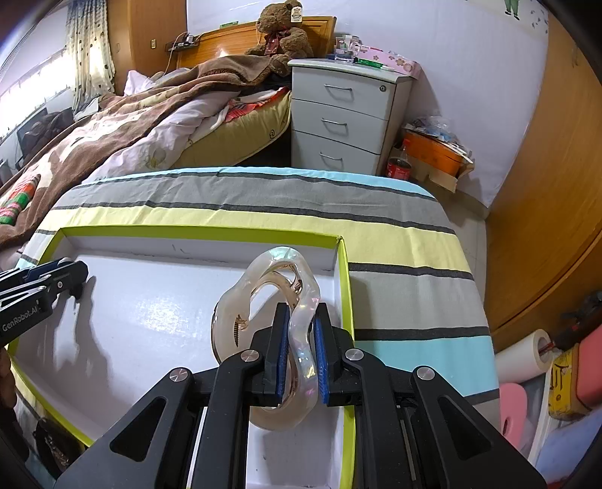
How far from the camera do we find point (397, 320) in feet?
0.458

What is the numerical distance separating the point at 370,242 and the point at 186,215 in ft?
0.541

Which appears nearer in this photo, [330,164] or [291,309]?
[291,309]

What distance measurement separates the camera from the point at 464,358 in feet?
0.388

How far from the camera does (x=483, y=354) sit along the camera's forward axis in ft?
0.387

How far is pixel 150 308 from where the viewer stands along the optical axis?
135mm

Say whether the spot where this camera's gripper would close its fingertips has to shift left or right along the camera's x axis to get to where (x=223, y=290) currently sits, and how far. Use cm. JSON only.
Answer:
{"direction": "left", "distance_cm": 5.2}

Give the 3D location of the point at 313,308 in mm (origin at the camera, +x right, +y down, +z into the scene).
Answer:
(7, 26, 105)

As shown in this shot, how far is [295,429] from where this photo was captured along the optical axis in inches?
3.82

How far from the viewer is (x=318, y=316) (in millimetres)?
101

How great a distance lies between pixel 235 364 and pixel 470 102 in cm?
128.0

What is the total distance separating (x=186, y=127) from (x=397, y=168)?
78.0 cm

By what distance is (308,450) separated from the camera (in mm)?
89

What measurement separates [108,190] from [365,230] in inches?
12.84

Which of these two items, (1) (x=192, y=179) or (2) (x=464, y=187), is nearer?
(1) (x=192, y=179)

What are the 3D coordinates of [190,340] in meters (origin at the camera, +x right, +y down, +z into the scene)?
(-0.067, 0.054, 0.124)

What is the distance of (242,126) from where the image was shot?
70.5 centimetres

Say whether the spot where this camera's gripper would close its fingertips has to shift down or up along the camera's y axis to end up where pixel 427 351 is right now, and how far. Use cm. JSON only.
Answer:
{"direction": "down", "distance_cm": 2.8}

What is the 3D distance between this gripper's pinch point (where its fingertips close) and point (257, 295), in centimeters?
3.5

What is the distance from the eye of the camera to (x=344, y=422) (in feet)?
0.267

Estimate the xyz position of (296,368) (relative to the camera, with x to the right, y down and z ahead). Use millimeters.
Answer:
(-1, 50, 91)

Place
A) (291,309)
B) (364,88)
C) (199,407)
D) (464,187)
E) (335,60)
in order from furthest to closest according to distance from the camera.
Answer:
(464,187)
(335,60)
(364,88)
(291,309)
(199,407)

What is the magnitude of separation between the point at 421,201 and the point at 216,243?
0.678ft

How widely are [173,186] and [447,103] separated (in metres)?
1.195

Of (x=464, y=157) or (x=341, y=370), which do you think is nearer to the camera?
(x=341, y=370)

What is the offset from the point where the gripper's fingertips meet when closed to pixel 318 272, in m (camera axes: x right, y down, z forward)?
(0.012, -0.023, 0.028)

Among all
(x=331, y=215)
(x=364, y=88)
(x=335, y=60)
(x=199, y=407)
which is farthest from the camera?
(x=335, y=60)
